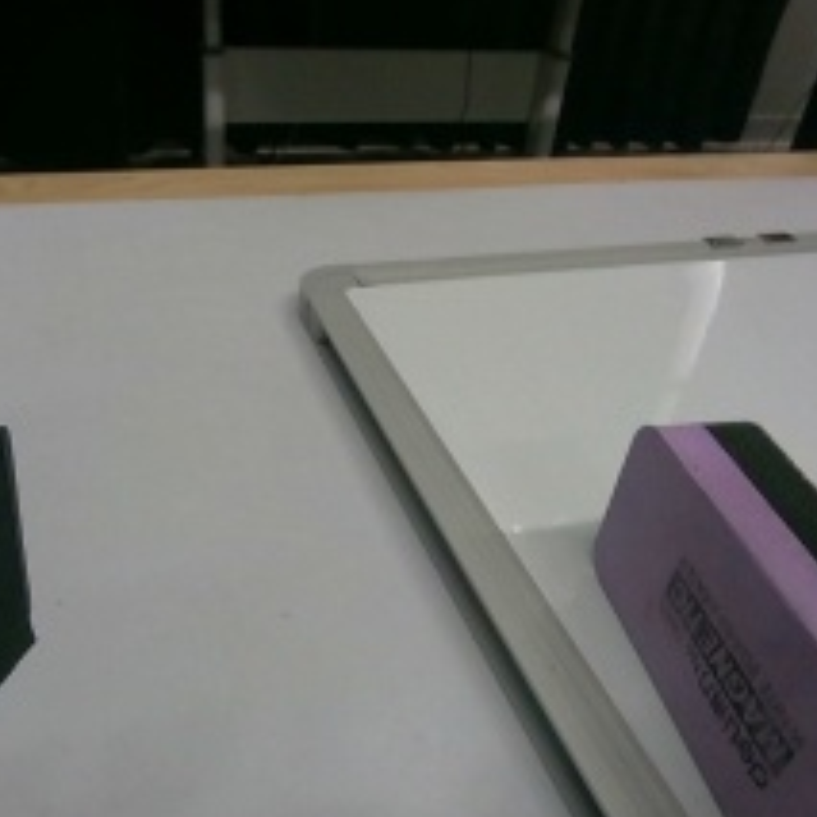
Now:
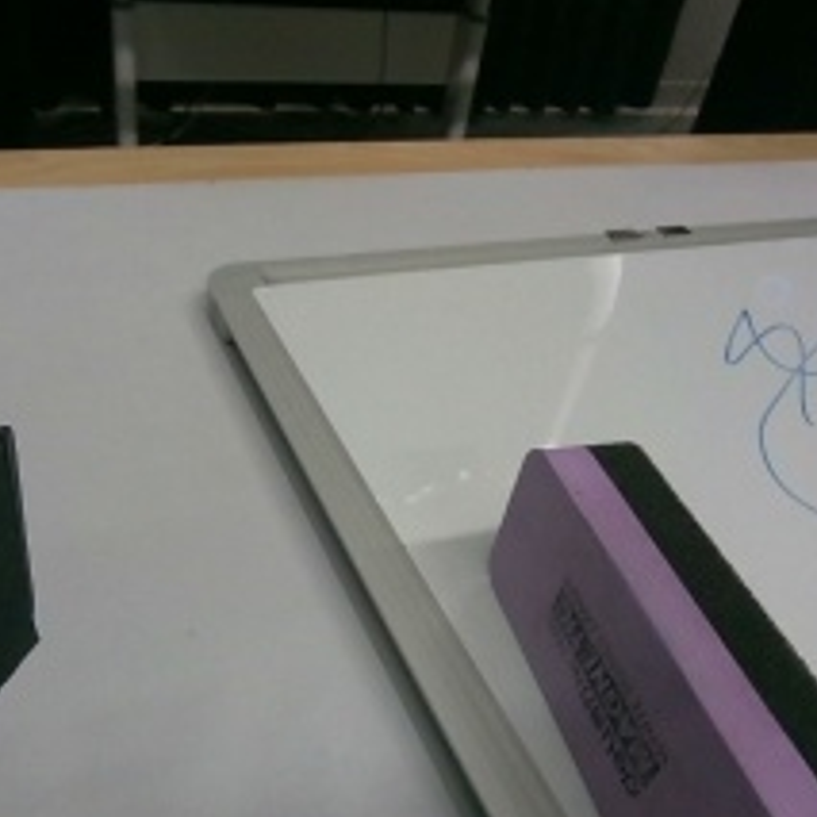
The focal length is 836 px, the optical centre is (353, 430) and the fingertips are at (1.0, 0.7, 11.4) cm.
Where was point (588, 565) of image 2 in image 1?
[707, 541]
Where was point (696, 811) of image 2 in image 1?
out of view
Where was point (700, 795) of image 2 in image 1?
out of view
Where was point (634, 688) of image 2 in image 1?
[761, 668]
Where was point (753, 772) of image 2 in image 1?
out of view
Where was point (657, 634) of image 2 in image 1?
[788, 607]
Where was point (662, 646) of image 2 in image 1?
[794, 619]
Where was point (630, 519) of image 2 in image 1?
[752, 493]
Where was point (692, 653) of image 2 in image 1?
out of view
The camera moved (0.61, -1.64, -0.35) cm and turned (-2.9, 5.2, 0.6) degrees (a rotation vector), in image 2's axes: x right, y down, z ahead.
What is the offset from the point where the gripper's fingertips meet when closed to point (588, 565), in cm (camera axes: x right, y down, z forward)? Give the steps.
In image 1: (707, 541)
Lens distortion: small
With the camera's turn undone = (707, 541) rotated by (2.9, -5.2, -0.6) degrees = (620, 492)
Shift in y = 492 - 565 = -73 px
Pixels from centre = 492 - 430 = 62 px
Depth = (focal length * move down - pixels from centre * move ahead) / shift = (836 * (-1.64) - 62 * (-0.35)) / (-73) = (-1371.04 - (-21.7)) / (-73) = -1349.34 / (-73) = 18.5 cm
Right of the camera = (x - centre x) * depth / focal length = (588 - 353) * 18.5 / 836 = 5.2 cm
Down from the camera = (y - centre y) * depth / focal length = (565 - 430) * 18.5 / 836 = 3.0 cm
From the fingertips = (right, down, depth) - fingertips = (5.2, 3.0, 18.5) - (1.0, 0.7, 11.4) = (4.2, 2.3, 7.1) cm
Would closing now pinch that exact spot? no
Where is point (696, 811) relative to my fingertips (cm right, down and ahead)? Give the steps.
In image 1: out of view, so can't triangulate
Estimated depth ≈ 15.4 cm
Right of the camera = (x - centre x) * depth / focal length = (696 - 353) * 15.4 / 836 = 6.3 cm
Down from the camera = (y - centre y) * depth / focal length = (811 - 430) * 15.4 / 836 = 7.0 cm
From the fingertips = (right, down, depth) - fingertips = (6.3, 7.0, 15.4) - (1.0, 0.7, 11.4) = (5.3, 6.3, 4.0) cm
Would closing now pinch that exact spot? no
